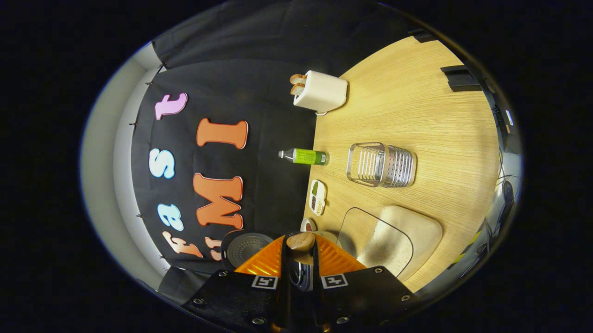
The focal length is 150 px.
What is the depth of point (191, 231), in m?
0.743
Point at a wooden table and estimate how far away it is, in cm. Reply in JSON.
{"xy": [417, 116], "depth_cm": 19.5}
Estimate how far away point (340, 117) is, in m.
0.515
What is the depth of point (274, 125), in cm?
76.0
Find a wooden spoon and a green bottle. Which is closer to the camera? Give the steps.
Wooden spoon: at (300, 242), depth: about 11.6 cm
Green bottle: at (305, 156), depth: about 56.1 cm
Comparison: 11.6 < 56.1
Closer: wooden spoon
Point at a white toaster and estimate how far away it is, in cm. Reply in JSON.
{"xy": [322, 92], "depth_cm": 41.5}
